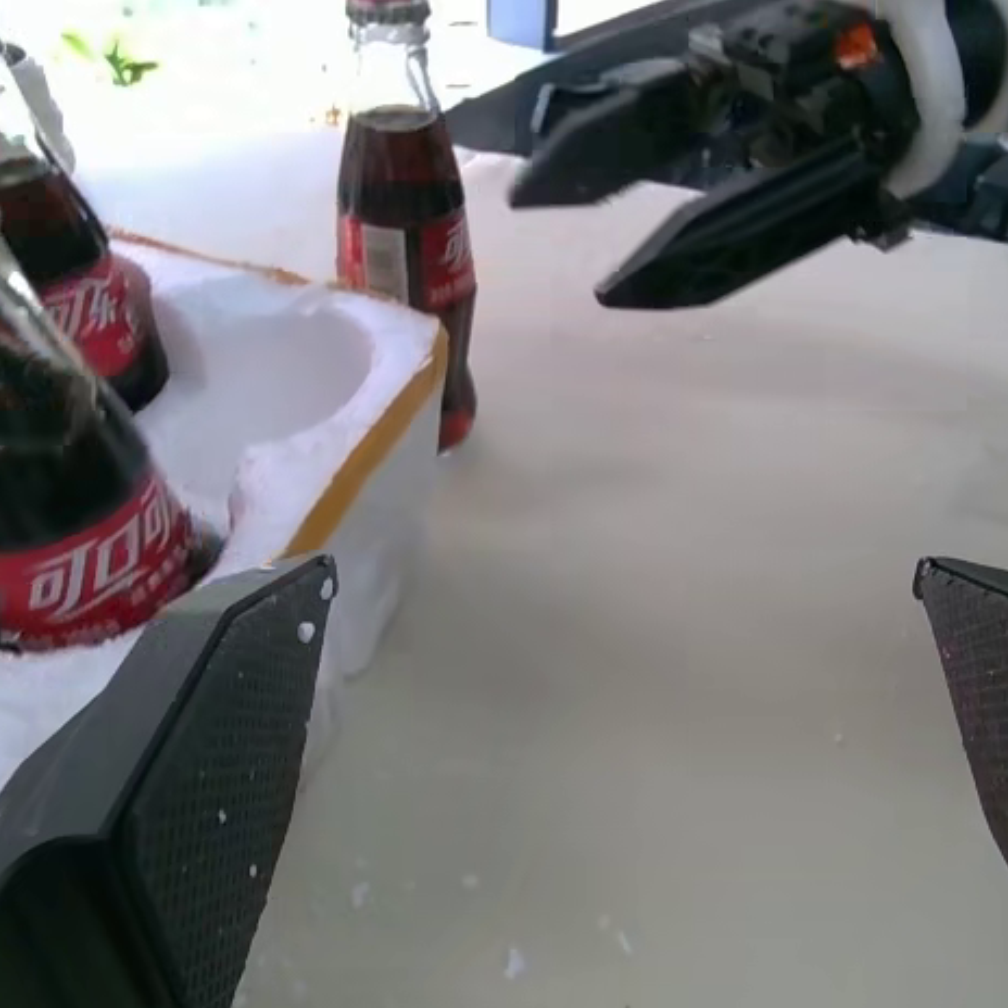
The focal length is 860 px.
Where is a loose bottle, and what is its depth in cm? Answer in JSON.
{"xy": [396, 213], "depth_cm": 30.9}
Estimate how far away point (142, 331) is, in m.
0.271
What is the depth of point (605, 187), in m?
0.291
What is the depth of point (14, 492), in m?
0.170
